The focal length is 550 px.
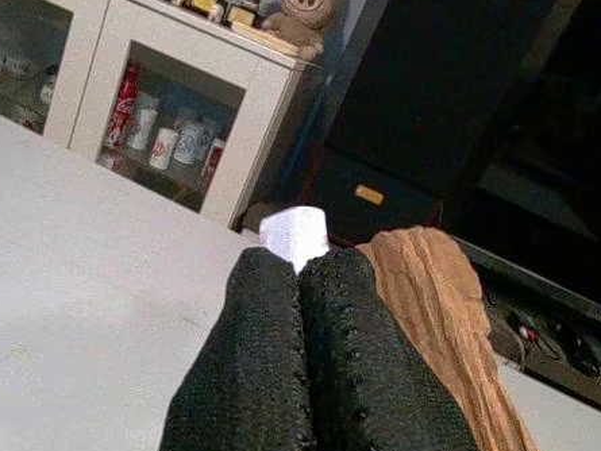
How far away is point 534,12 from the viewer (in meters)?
0.873

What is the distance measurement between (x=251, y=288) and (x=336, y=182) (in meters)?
0.924

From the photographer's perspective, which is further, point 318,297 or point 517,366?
point 517,366

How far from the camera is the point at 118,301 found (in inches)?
14.99

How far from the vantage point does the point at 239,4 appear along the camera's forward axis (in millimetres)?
1208

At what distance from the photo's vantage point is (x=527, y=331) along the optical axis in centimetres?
100.8

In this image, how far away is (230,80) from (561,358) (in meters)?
0.755

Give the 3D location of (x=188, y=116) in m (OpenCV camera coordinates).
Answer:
(-0.218, -0.210, 1.044)

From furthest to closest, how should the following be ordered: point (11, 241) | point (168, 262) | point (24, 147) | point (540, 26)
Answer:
point (540, 26)
point (24, 147)
point (168, 262)
point (11, 241)

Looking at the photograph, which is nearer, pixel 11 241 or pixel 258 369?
pixel 258 369

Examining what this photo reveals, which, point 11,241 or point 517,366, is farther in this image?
point 517,366

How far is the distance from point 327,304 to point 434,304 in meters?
0.069

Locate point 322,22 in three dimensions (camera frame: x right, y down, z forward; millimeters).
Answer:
(45, -440, 1186)

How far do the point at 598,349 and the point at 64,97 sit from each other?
113.0 cm

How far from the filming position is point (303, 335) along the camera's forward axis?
74 millimetres

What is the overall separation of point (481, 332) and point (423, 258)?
0.027 m

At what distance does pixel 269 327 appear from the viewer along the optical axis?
71mm

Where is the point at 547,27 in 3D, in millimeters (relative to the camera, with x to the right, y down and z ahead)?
(386, -310, 881)

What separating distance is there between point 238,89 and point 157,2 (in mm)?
211

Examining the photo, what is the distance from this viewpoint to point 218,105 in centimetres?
102.0

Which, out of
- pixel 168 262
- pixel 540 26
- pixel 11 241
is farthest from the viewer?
pixel 540 26

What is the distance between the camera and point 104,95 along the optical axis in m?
0.997

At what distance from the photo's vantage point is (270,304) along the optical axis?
7.6cm
